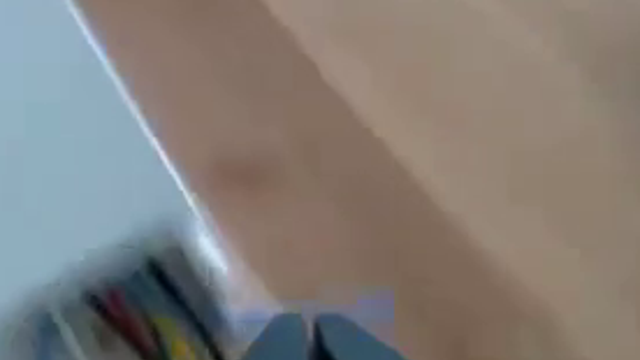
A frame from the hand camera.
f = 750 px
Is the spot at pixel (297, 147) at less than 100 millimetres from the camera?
nope
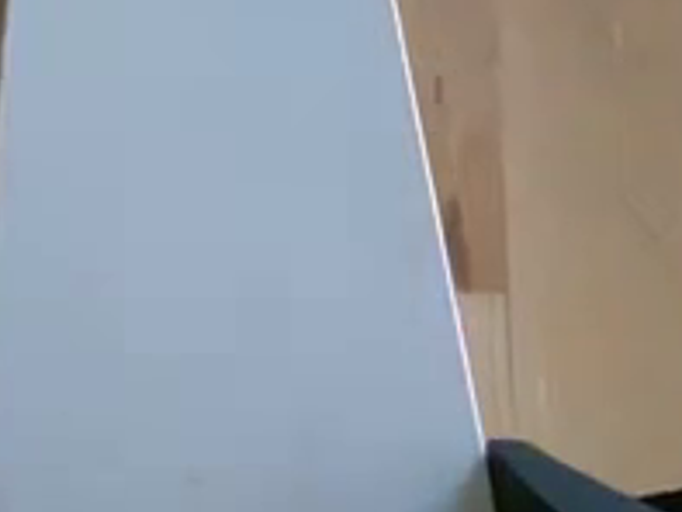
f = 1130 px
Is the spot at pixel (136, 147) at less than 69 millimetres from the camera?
nope
